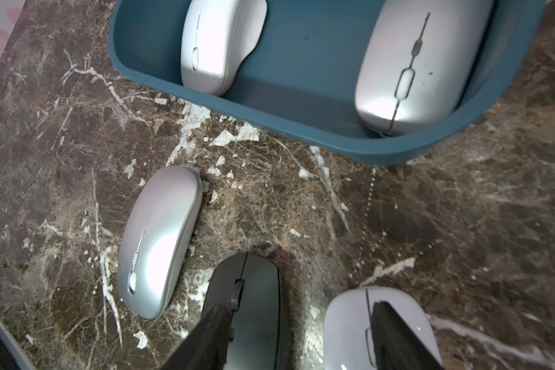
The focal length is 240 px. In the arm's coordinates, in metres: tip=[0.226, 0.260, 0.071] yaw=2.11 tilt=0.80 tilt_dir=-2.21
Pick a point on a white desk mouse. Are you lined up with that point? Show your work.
White desk mouse: at (226, 13)
Spot straight below the gripper: (333, 293)
Error right in the picture ≈ -0.068 m
Error up in the picture ≈ 0.186 m
Picture right, in the arm's axes = (cos(yaw), sin(yaw)) = (cos(2.11), sin(2.11)) = (-0.513, 0.858)
Picture up, in the arm's axes = (-sin(yaw), cos(yaw)) = (-0.858, -0.513)
Move = error right × picture right + error up × picture up = -0.068 × (-0.513, 0.858) + 0.186 × (-0.858, -0.513) = (-0.125, -0.154) m
Goal = tip + move = (0.226, 0.260) + (-0.125, -0.154) = (0.101, 0.106) m
Distance to move = √((-0.125)² + (-0.154)²) = 0.198 m
Lined up (within 0.02 m)? 0.198 ≥ 0.02, so no
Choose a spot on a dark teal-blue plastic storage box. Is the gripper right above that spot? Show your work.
Dark teal-blue plastic storage box: at (290, 93)
Spot straight below the gripper: (333, 293)
Error right in the picture ≈ -0.027 m
Error up in the picture ≈ 0.132 m
Picture right, in the arm's axes = (cos(yaw), sin(yaw)) = (cos(2.11), sin(2.11)) = (-0.513, 0.858)
Picture up, in the arm's axes = (-sin(yaw), cos(yaw)) = (-0.858, -0.513)
Move = error right × picture right + error up × picture up = -0.027 × (-0.513, 0.858) + 0.132 × (-0.858, -0.513) = (-0.099, -0.091) m
Goal = tip + move = (0.226, 0.260) + (-0.099, -0.091) = (0.127, 0.169) m
Distance to move = √((-0.099)² + (-0.091)²) = 0.134 m
Lined up (within 0.02 m)? 0.134 ≥ 0.02, so no
